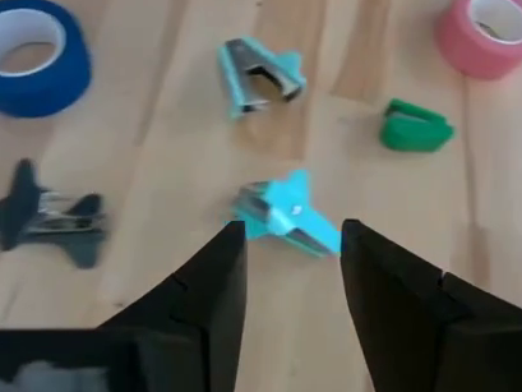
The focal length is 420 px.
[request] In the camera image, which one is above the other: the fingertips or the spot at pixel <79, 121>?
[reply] the spot at pixel <79, 121>
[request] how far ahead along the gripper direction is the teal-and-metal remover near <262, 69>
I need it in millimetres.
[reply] 147 millimetres
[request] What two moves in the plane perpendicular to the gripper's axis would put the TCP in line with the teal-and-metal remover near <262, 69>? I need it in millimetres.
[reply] left: 11 millimetres / up: 29 millimetres
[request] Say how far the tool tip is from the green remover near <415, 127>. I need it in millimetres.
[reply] 155 millimetres
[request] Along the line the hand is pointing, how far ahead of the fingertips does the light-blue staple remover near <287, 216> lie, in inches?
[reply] 2.7 inches
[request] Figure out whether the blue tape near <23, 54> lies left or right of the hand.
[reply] left
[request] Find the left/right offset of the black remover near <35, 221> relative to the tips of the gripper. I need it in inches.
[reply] left: 3.9 inches
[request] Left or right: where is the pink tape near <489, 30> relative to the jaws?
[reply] right
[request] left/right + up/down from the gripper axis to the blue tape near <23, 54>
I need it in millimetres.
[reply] left: 146 millimetres / up: 38 millimetres
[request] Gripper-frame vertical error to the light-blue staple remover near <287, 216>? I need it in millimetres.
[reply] down: 25 millimetres
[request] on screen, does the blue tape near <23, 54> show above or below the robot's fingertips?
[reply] above
